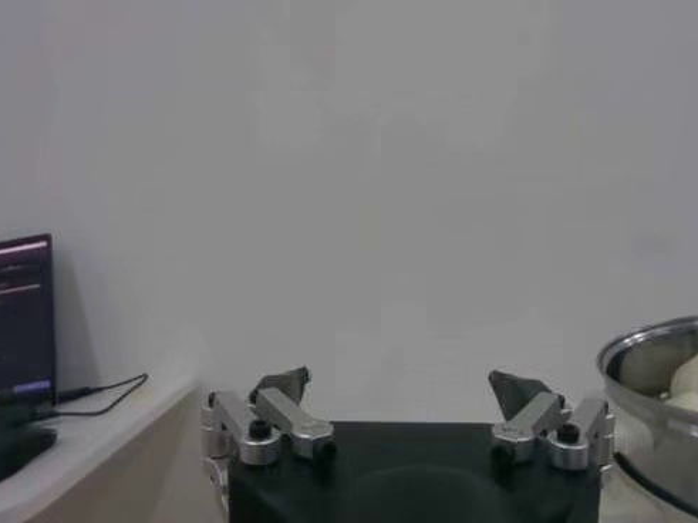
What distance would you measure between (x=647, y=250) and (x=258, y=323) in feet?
1.928

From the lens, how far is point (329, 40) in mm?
686

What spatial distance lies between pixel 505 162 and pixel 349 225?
24.6cm

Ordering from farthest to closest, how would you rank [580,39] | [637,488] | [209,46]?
[209,46] → [580,39] → [637,488]

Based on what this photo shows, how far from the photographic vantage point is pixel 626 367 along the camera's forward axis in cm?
44.5

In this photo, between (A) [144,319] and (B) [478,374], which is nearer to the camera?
(B) [478,374]

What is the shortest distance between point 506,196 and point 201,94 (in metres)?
0.479

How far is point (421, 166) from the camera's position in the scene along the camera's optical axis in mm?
680

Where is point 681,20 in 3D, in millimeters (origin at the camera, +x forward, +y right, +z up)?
(621, 469, 340)

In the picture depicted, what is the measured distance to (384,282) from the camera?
0.697m

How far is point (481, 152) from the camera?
0.668m

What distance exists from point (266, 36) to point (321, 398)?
54.7 cm

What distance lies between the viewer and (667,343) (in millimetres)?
459

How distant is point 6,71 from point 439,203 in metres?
0.696

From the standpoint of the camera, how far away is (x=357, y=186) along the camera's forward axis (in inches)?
27.33

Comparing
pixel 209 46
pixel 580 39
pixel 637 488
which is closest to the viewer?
pixel 637 488

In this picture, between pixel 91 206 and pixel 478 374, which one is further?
pixel 91 206

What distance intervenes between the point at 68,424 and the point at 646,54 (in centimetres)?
91.9

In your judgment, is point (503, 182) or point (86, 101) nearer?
point (503, 182)

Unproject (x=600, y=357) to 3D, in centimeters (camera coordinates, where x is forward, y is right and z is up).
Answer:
(41.9, 23.5, -9.0)

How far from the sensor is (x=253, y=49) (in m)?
0.702

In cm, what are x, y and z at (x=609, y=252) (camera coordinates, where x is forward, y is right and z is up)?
(65.4, 38.0, 1.4)

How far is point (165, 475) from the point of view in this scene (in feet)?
2.488
